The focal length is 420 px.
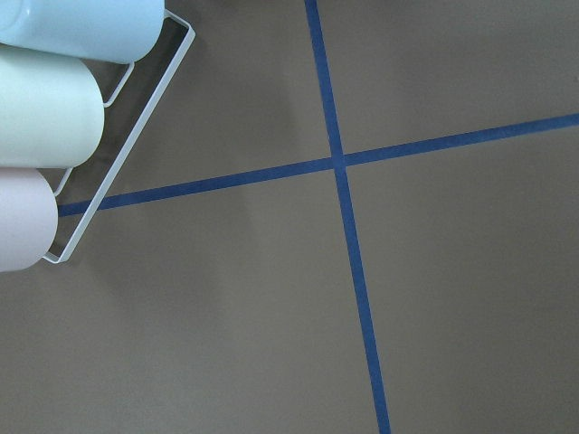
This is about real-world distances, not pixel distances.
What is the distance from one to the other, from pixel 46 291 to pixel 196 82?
218 mm

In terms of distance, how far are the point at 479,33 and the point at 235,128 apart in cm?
21.4

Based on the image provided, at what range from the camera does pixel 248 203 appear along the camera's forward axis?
1.155 feet

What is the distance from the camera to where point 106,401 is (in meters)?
0.362

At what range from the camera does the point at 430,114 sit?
0.346m

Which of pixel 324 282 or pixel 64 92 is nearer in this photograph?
pixel 64 92

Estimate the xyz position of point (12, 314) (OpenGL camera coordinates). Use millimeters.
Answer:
(-239, -81, -360)

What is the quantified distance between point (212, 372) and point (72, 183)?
19.8cm

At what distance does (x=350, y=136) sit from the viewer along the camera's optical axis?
1.143 ft

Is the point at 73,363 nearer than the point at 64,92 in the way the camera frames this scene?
No

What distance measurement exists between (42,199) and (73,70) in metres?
0.079

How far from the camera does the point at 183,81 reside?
13.68 inches

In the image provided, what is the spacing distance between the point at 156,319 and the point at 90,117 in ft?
0.593

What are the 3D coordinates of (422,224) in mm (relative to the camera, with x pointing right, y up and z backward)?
(110, -4, -351)

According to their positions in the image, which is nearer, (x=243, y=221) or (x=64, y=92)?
(x=64, y=92)

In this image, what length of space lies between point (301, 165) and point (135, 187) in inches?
5.54

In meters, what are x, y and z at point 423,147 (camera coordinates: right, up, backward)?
(0.111, 0.059, -0.348)

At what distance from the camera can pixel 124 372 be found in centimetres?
36.1

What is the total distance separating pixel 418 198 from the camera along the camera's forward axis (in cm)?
35.0

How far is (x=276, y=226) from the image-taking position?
1.157 ft

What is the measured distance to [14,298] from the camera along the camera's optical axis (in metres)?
0.359
